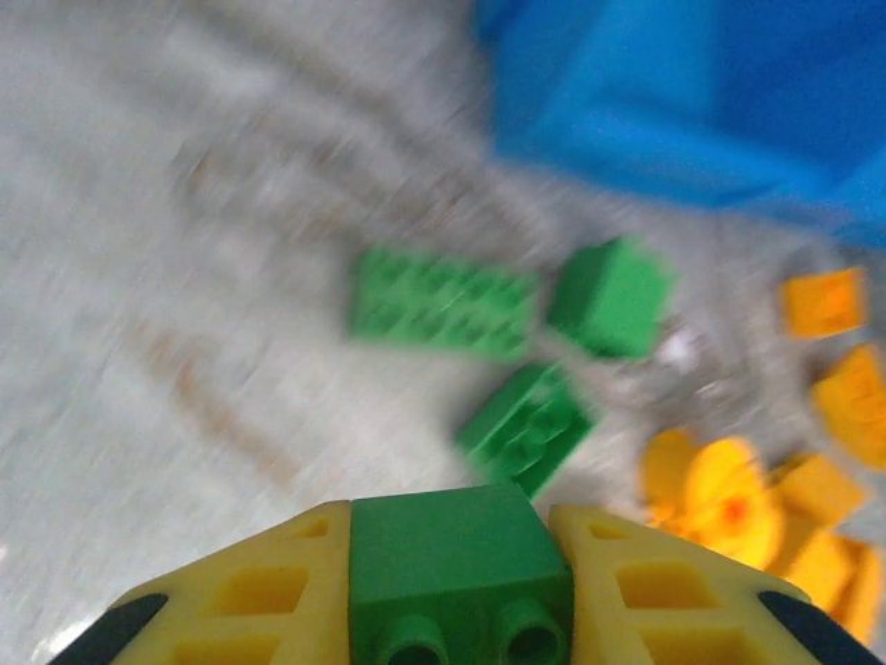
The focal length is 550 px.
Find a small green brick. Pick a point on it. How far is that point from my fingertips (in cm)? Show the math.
Where the fingertips would meet: pixel (457, 537), depth ≈ 9.3 cm
Small green brick: pixel (521, 437), depth ≈ 20.3 cm
Forward = object depth - fingertip depth = 20.3 - 9.3 = 11.0 cm
Right of the fingertips ≈ 2.5 cm
Down from the fingertips ≈ 0.4 cm
Straight-line distance = √(forward² + right² + down²) = √(11.0² + 2.5² + 0.4²) = 11.3 cm
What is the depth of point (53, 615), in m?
0.16
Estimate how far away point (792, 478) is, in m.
0.27
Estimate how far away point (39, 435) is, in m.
0.16
